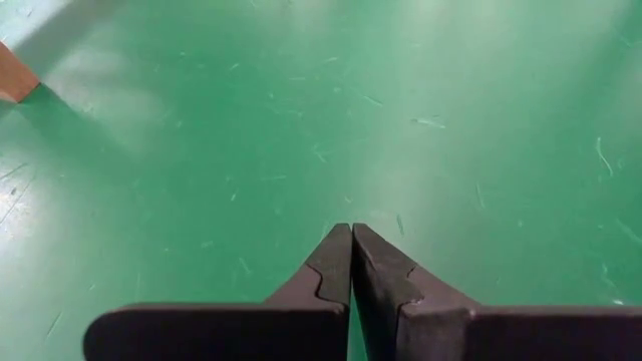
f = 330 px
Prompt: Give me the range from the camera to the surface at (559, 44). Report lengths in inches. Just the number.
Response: 6.8

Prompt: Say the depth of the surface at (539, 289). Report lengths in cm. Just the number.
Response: 11.0

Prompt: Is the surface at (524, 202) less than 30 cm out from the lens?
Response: Yes.

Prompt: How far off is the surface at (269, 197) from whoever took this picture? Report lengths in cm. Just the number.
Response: 13.8

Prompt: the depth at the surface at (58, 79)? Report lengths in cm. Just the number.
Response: 19.2

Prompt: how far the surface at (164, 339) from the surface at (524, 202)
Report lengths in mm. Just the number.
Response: 135

